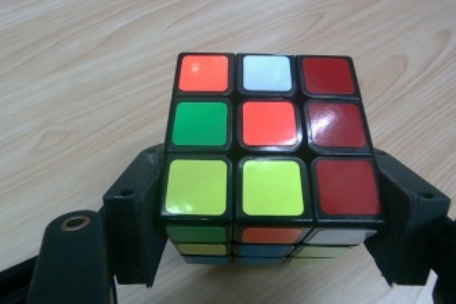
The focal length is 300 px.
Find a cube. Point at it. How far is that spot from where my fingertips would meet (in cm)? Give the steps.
Where the fingertips would meet: pixel (260, 172), depth ~ 11.2 cm
Cube: pixel (270, 144), depth ~ 8.4 cm
Ahead = object depth - fingertip depth = 8.4 - 11.2 = -2.8 cm
Right of the fingertips ~ 0.0 cm
Down from the fingertips ~ -0.9 cm
Total distance = sqrt(ahead**2 + right**2 + down**2) = sqrt((-2.8)**2 + 0.0**2 + (-0.9)**2) = 2.9 cm
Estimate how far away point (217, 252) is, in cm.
9.2
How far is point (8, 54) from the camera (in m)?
0.193
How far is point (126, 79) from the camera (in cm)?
18.5
